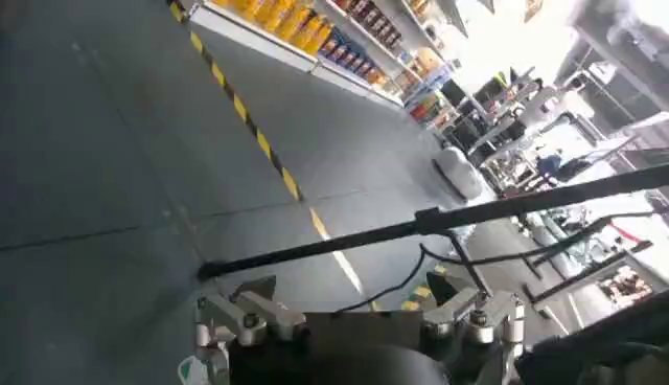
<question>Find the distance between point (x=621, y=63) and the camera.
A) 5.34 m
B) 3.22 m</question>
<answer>A</answer>
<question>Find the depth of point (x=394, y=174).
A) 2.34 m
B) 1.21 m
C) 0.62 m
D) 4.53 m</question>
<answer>A</answer>
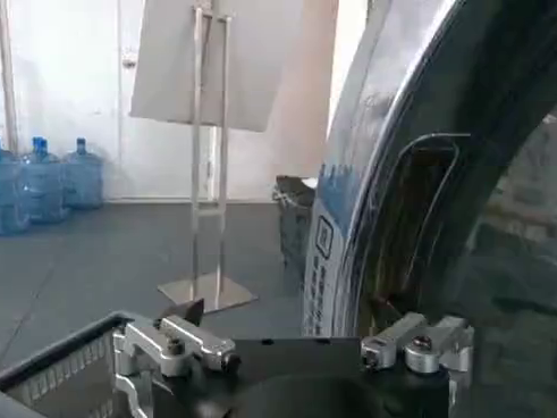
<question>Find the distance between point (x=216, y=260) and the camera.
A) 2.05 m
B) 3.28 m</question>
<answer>A</answer>
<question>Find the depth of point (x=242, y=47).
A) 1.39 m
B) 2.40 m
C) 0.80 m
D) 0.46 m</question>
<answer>A</answer>
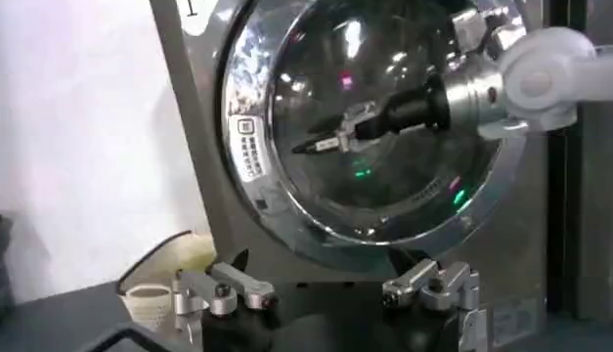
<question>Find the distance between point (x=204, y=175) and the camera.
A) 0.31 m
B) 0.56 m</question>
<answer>B</answer>
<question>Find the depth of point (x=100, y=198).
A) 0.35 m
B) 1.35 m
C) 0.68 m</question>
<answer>B</answer>
